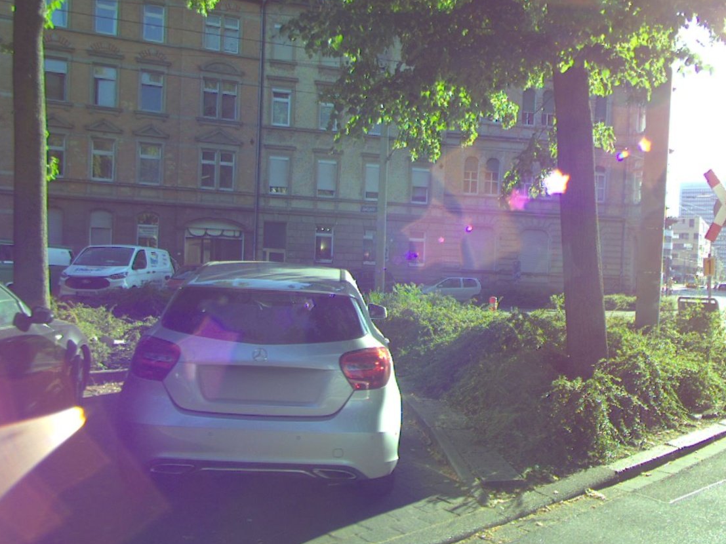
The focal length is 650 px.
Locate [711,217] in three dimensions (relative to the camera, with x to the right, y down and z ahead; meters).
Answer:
(6.10, -0.92, 11.36)

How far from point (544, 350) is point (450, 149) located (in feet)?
110

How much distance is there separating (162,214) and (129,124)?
4.61m

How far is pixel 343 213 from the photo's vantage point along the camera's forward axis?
3679 cm

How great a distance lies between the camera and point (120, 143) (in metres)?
32.7

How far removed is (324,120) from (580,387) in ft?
11.0

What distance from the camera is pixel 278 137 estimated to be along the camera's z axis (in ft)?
117

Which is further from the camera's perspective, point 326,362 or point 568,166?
point 568,166

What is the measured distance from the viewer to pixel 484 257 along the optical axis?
3938 centimetres

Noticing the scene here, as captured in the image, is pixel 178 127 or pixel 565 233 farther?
pixel 178 127

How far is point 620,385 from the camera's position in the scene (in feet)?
20.6

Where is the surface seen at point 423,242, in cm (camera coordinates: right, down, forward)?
(357, -166, 3820)

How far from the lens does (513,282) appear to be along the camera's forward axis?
108ft

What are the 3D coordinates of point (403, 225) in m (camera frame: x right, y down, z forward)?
(2.38, -2.61, 37.81)

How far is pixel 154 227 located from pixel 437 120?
94.8 ft

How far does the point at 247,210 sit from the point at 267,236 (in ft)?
5.84

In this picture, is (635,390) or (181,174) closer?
(635,390)

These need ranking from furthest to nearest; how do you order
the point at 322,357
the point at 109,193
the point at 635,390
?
the point at 109,193
the point at 635,390
the point at 322,357

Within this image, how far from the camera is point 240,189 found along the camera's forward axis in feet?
115

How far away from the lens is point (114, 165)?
32.6 meters

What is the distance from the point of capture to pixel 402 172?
37733mm

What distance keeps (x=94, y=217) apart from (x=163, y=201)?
345 cm

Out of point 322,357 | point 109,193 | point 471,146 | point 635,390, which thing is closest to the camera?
point 322,357
